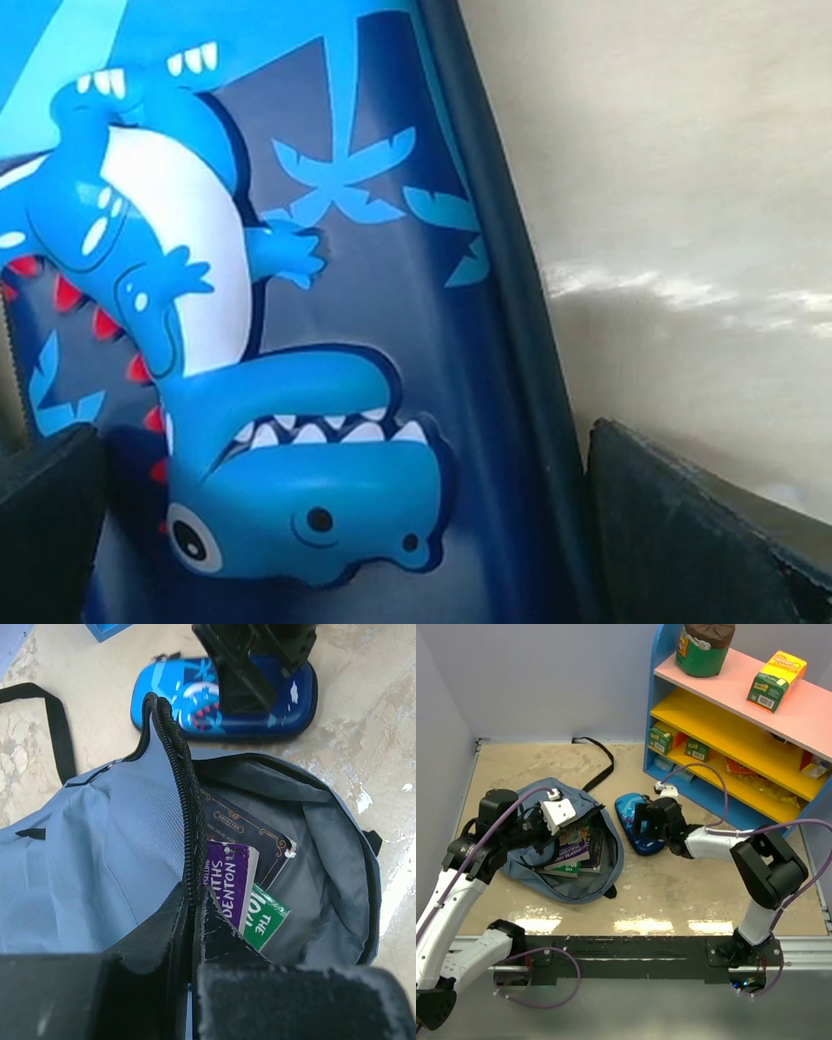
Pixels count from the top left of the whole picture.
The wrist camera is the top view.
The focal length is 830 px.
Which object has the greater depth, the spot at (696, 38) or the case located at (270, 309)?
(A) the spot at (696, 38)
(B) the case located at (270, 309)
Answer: (A) the spot at (696, 38)
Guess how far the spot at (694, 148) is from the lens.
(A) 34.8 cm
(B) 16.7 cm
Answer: (B) 16.7 cm
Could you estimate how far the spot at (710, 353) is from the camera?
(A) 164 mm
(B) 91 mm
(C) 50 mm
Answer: (A) 164 mm
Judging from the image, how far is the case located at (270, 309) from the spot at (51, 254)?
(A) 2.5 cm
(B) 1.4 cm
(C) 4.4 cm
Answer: (C) 4.4 cm
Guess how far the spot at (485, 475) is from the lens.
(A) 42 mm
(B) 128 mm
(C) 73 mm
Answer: (B) 128 mm
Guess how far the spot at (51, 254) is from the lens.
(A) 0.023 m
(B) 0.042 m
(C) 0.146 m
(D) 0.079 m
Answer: (C) 0.146 m
